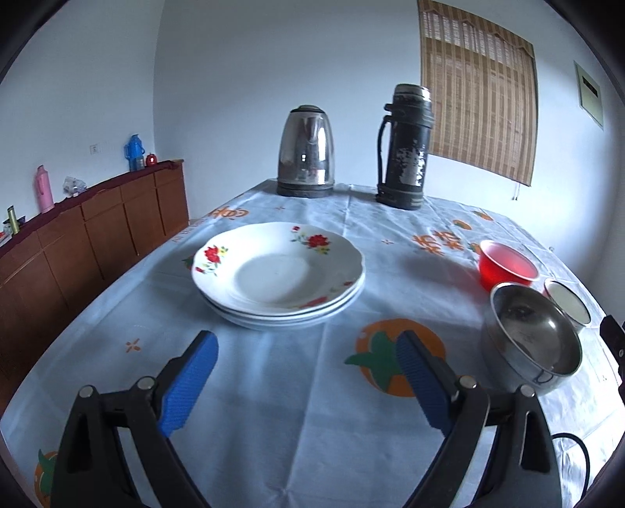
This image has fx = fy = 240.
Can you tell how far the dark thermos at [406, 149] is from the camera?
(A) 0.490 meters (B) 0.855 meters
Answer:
(A)
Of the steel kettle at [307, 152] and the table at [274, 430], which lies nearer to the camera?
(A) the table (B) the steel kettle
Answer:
(A)
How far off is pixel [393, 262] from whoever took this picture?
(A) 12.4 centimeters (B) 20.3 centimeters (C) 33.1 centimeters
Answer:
(C)
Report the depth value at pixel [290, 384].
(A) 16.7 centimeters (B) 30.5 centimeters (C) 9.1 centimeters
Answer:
(A)
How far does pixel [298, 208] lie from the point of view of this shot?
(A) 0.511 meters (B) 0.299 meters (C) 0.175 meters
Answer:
(A)
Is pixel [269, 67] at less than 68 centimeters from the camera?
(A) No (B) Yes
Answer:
(A)
